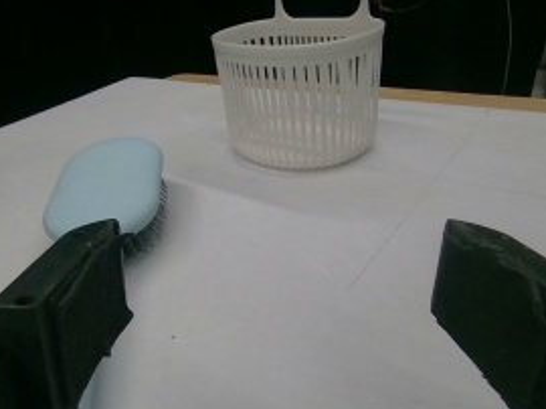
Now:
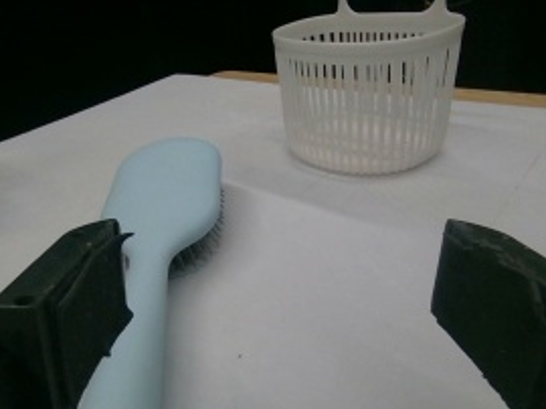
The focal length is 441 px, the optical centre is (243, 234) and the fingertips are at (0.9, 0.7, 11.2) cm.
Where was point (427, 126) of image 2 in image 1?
[356, 123]
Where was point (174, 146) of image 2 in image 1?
[117, 146]
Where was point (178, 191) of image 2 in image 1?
[119, 188]
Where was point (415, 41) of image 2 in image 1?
[339, 44]
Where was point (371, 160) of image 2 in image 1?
[306, 156]
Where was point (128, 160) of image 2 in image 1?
[72, 161]
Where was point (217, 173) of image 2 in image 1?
[158, 170]
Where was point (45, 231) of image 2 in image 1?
out of view
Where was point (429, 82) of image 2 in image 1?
[358, 82]
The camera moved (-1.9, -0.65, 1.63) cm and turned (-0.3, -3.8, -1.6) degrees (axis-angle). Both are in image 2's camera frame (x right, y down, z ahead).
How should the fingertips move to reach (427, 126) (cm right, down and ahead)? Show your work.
In image 1: (356, 123)
Lens distortion: small
With the camera's turn undone = (356, 123) rotated by (0.3, 3.8, 1.6) degrees = (391, 122)
Disparity in x = 391 − 427 = -36 px
Pixels from centre = 391 − 243 = 148 px
Depth = (focal length × move right − pixels from centre × move ahead) / disparity = (441 × (-1.9) − 148 × 1.63) / (-36) = (-837.9 − 241.24) / (-36) = -1079.14 / (-36) = 30.0 cm
Right of the camera = (x − centre x) × depth / focal length = (427 − 243) × 30.0 / 441 = 12.5 cm
Down from the camera = (y − centre y) × depth / focal length = (126 − 234) × 30.0 / 441 = -7.3 cm
From the fingertips = (right, down, depth) − fingertips = (12.5, -7.3, 30.0) − (0.9, 0.7, 11.2) = (11.6, -8.0, 18.8) cm
Between the fingers? no
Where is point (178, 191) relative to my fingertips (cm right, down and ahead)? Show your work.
In image 1: (119, 188)
Lens distortion: small
With the camera's turn undone = (119, 188) rotated by (0.3, 3.8, 1.6) degrees = (151, 183)
Disparity in x = 151 − 178 = -27 px
Pixels from centre = 151 − 243 = -92 px
Depth = (focal length × move right − pixels from centre × move ahead) / disparity = (441 × (-1.9) − (-92) × 1.63) / (-27) = (-837.9 − (-149.96)) / (-27) = -687.94 / (-27) = 25.5 cm
Right of the camera = (x − centre x) × depth / focal length = (178 − 243) × 25.5 / 441 = -3.8 cm
Down from the camera = (y − centre y) × depth / focal length = (191 − 234) × 25.5 / 441 = -2.5 cm
From the fingertips = (right, down, depth) − fingertips = (-3.8, -2.5, 25.5) − (0.9, 0.7, 11.2) = (-4.7, -3.2, 14.3) cm
Between the fingers? no
